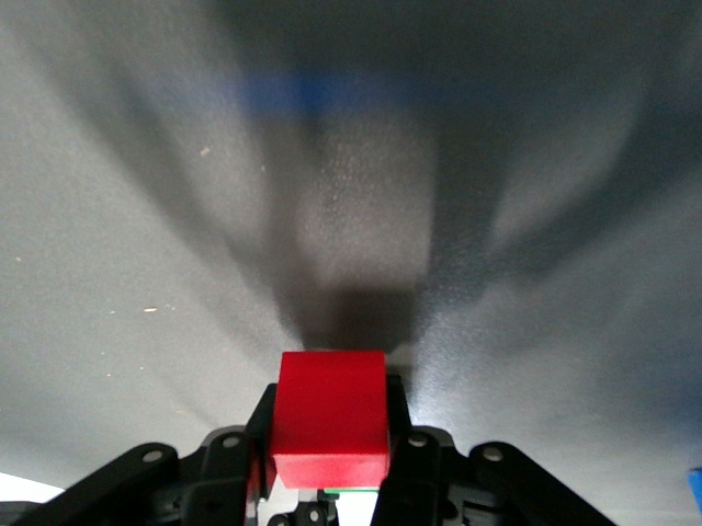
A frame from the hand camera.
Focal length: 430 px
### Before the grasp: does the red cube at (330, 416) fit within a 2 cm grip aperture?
No.

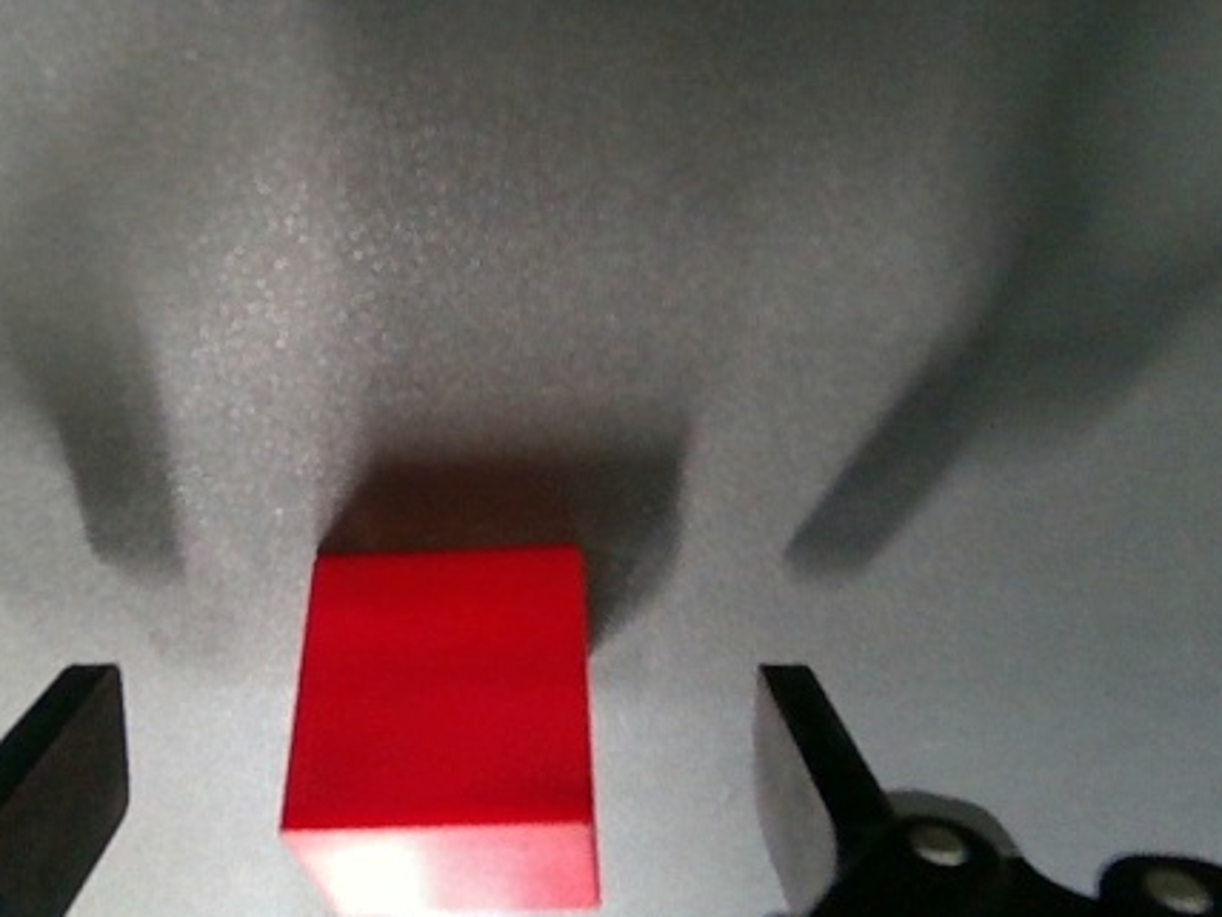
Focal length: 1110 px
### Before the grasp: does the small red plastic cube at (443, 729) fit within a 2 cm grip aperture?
No.

